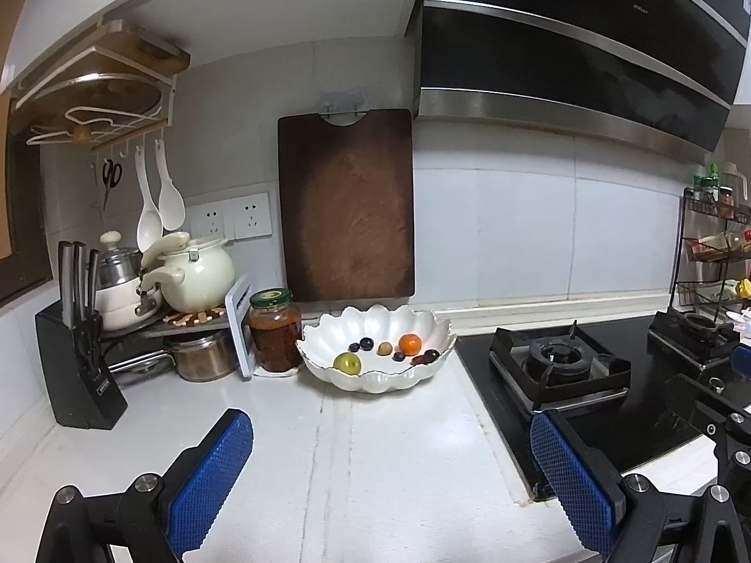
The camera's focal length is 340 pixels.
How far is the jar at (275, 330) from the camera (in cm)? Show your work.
Actual span ≈ 9.7 cm
Opposite edges: (252, 337), (302, 323)
Span in the image = √((302 - 252)² + (337 - 323)²) = 52 px
Depth = focal length · actual span / span in the image = 340 · 9.7 / 52 = 63.4 cm
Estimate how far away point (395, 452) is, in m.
0.42
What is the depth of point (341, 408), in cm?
52.0
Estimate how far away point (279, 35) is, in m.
0.47
